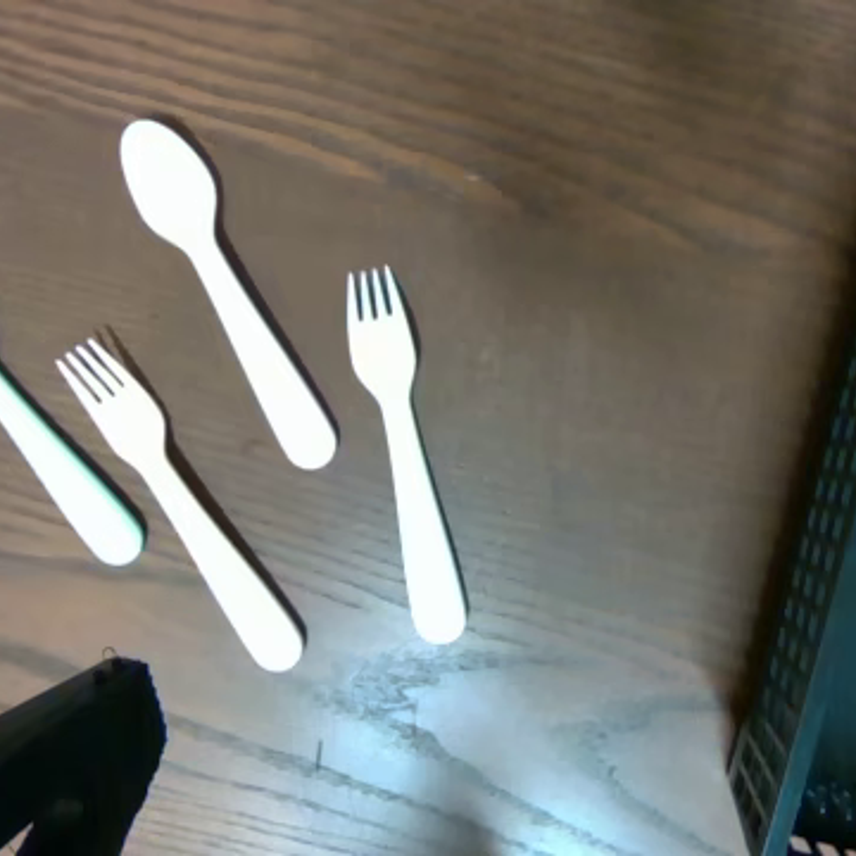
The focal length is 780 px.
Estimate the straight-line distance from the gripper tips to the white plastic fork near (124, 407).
28.8 cm.
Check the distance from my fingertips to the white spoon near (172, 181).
30.0 cm.
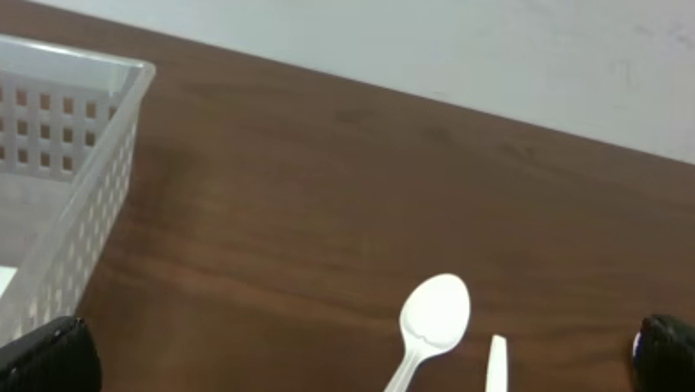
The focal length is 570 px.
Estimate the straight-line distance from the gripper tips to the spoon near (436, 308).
25.9 cm.
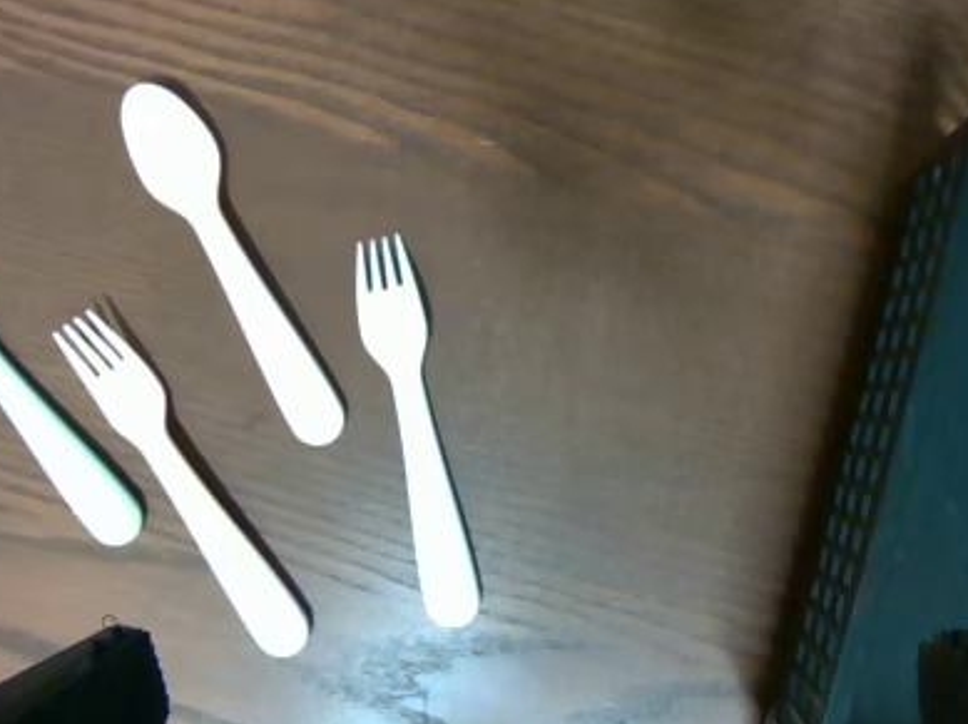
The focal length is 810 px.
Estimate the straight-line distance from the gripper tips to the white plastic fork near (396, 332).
24.1 cm.
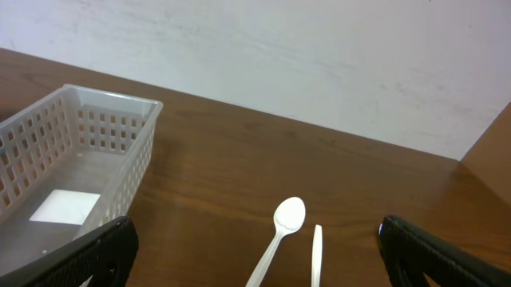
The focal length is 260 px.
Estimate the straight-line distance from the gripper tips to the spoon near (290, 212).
25.9 cm.
